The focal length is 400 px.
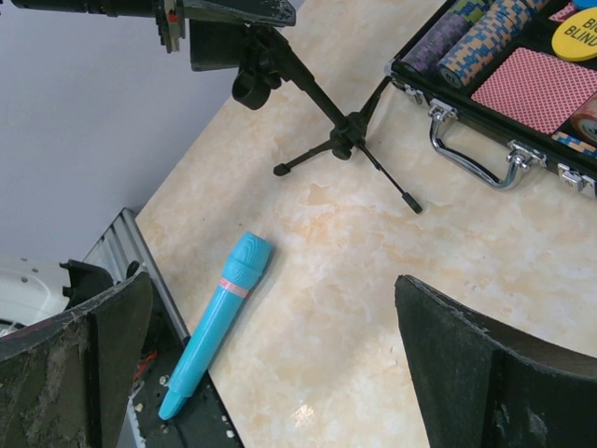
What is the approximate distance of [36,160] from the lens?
2.116 feet

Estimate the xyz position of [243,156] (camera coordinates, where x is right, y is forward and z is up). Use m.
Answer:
(-0.083, 0.611, 0.103)

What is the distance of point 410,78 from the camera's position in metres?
0.427

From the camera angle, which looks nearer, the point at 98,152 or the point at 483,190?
the point at 483,190

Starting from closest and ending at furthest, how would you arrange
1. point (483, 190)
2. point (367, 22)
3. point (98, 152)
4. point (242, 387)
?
point (483, 190) → point (242, 387) → point (367, 22) → point (98, 152)

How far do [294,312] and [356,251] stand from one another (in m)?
0.094

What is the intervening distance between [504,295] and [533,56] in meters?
0.220

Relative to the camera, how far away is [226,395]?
0.443 metres

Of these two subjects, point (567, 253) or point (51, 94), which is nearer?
point (567, 253)

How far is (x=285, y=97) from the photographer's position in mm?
612

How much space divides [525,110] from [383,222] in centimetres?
16.0

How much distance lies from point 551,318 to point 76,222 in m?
0.743

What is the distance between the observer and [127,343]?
12.1 cm

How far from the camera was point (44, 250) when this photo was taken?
72.6 cm

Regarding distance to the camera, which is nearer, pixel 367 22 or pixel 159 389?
pixel 159 389

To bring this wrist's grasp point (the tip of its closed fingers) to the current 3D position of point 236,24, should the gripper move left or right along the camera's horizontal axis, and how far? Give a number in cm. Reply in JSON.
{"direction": "left", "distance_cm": 4.3}

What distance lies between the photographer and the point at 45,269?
1.424 feet

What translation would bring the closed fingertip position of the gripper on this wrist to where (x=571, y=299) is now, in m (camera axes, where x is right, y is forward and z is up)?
(0.208, 0.150, -0.033)

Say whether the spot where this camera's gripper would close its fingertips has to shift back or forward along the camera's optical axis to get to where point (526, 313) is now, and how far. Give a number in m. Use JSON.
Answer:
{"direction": "forward", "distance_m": 0.163}

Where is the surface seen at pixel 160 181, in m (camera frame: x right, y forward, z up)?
(-0.271, 0.783, 0.083)

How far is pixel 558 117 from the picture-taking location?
0.337 m

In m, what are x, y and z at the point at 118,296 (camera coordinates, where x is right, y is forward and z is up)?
(-0.053, 0.116, -0.021)

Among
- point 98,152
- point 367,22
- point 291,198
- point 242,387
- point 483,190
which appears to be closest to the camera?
point 483,190

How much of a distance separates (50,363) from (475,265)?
33.5 centimetres

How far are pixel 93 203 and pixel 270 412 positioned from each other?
534mm

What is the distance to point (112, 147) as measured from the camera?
702 millimetres

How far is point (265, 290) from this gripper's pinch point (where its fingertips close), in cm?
33.1
